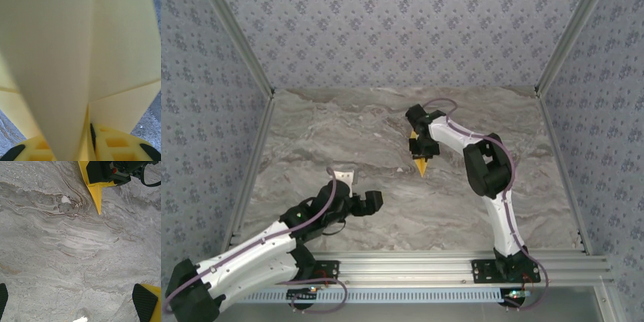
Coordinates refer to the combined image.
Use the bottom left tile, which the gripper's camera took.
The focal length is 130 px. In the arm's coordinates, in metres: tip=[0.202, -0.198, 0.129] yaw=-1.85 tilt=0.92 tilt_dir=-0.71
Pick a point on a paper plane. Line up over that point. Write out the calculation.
Paper plane: pixel (96, 192)
Spot straight below the gripper: (30, 291)
Gap right in the picture ~ 0.120 m
Gap up in the picture ~ 0.208 m
Picture right, in the arm's axes = (cos(yaw), sin(yaw)) = (cos(-1.85), sin(-1.85)) = (-0.276, -0.961)
Picture up, in the arm's axes = (-sin(yaw), cos(yaw)) = (0.961, -0.276)
Move = gap right * picture right + gap up * picture up = 0.120 * (-0.276, -0.961) + 0.208 * (0.961, -0.276) = (0.167, -0.173) m
Target = tip + move = (0.202, -0.198) + (0.167, -0.173) = (0.369, -0.371) m
Length of the move = sqrt(0.167**2 + (-0.173)**2) = 0.240 m
Lined up before moving (within 0.02 m)? 0.240 >= 0.02, so no
